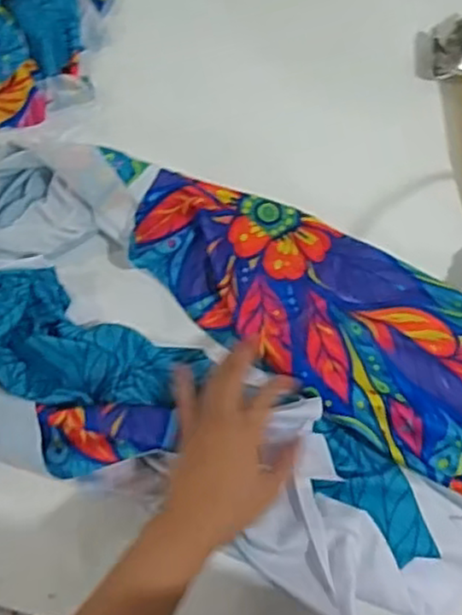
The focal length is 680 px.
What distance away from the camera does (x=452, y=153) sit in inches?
28.36

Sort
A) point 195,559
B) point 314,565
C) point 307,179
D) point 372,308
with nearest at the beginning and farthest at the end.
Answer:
point 195,559
point 314,565
point 372,308
point 307,179

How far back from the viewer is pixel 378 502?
0.600 metres

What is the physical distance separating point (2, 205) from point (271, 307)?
0.295 metres

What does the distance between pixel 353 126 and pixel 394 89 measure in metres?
0.064

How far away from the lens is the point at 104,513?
0.605 metres

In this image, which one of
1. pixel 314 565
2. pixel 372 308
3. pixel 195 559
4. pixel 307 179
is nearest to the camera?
pixel 195 559

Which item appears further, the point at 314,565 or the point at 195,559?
the point at 314,565

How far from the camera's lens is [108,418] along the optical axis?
0.570m

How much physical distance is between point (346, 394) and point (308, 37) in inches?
16.88

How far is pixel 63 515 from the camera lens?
604 mm

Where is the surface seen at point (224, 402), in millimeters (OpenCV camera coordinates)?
(-6, 74, 562)

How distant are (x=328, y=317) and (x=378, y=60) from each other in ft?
1.082

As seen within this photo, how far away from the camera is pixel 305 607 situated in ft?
1.814

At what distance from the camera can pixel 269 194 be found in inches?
30.16

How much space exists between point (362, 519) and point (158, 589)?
0.621ft

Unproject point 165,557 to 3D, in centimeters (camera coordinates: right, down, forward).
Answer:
(-4.5, 16.6, 47.9)

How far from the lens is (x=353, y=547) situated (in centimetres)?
56.3

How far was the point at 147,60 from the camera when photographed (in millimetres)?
765

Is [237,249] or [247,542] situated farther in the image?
[237,249]

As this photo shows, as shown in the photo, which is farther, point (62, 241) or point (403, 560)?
point (62, 241)

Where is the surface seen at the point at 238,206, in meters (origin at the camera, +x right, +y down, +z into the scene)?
(0.007, -0.101, 0.667)

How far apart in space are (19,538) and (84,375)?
14.2 centimetres
